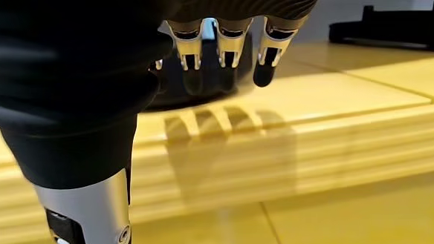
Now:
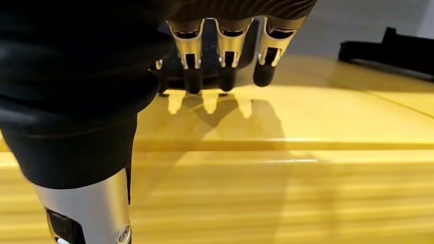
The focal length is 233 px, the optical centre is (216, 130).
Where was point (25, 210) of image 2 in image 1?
hidden
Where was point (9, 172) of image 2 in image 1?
hidden
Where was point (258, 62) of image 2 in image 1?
on the gripper
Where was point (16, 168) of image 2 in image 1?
hidden
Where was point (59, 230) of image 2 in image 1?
on the gripper
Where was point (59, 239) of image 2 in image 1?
on the gripper
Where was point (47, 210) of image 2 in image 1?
on the gripper
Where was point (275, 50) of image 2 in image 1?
on the gripper
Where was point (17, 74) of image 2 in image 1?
on the gripper
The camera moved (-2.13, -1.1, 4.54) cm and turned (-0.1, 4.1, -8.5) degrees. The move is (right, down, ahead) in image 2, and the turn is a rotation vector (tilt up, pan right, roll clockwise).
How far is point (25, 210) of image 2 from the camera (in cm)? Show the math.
Same point in image 1: hidden, so can't triangulate
Depth: about 11.0 cm
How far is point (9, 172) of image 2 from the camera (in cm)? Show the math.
Same point in image 1: hidden, so can't triangulate
Depth: about 10.1 cm
